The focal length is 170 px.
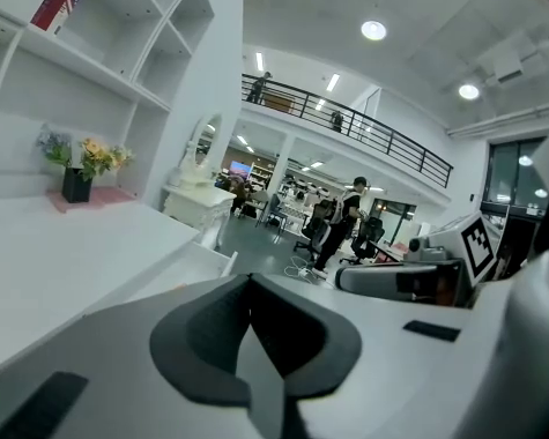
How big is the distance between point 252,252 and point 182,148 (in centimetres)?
190.0

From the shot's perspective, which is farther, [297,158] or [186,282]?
[297,158]

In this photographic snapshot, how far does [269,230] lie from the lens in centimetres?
413.7

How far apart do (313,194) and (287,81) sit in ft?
12.402

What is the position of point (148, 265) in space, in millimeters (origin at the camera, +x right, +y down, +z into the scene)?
(-355, 145, 425)

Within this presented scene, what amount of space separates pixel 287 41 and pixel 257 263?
5166 millimetres

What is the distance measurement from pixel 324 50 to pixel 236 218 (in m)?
4.800

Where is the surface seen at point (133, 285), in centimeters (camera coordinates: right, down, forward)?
(-39.2, 20.8, 39.7)

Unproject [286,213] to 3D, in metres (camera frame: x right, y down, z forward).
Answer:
(0.293, -0.157, 4.414)

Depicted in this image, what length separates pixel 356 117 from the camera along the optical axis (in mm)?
4176

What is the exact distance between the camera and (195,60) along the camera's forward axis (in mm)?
619

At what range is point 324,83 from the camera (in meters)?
4.423

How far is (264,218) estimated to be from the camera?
14.347ft

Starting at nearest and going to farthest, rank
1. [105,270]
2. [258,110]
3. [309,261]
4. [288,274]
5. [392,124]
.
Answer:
[105,270] → [288,274] → [309,261] → [258,110] → [392,124]

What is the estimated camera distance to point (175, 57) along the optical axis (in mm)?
569

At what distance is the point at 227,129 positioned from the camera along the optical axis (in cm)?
212.3

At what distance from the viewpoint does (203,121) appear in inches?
54.15

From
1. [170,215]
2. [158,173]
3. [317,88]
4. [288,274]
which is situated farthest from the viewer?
[317,88]

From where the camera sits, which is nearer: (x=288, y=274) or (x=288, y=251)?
(x=288, y=274)

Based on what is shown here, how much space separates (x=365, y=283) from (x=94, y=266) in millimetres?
546

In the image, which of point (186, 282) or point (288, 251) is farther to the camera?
point (288, 251)

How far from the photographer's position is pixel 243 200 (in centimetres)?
426.2

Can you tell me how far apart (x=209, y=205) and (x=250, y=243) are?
1.764 metres
